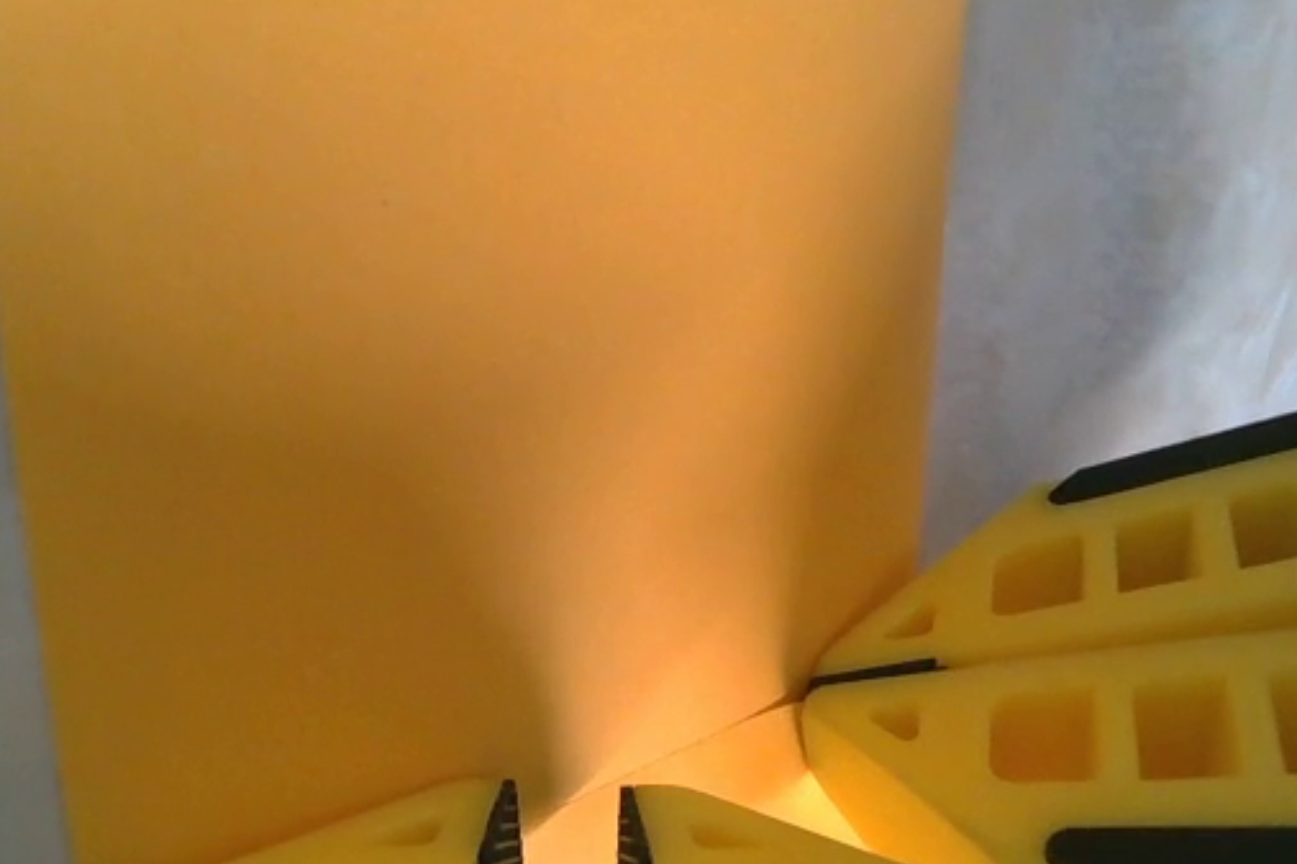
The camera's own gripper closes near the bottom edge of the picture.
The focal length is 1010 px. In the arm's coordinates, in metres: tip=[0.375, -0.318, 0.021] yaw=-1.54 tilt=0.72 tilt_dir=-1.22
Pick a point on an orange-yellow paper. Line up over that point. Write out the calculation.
Orange-yellow paper: pixel (462, 198)
Where the gripper would land: (532, 806)
Gap right in the picture ≈ -0.008 m
Gap up in the picture ≈ 0.056 m
Picture right, in the arm's axes = (cos(yaw), sin(yaw)) = (cos(-1.54), sin(-1.54)) = (0.031, -1.000)
Picture up, in the arm's axes = (-sin(yaw), cos(yaw)) = (1.000, 0.031)
Move = gap right × picture right + gap up × picture up = -0.008 × (0.031, -1.000) + 0.056 × (1.000, 0.031) = (0.056, 0.010) m
New position = tip + move = (0.375, -0.318) + (0.056, 0.010) = (0.431, -0.308) m
Distance to move = √(0.056² + 0.010²) = 0.057 m
Already lined up (within 0.02 m)? 0.057 ≥ 0.02, so no
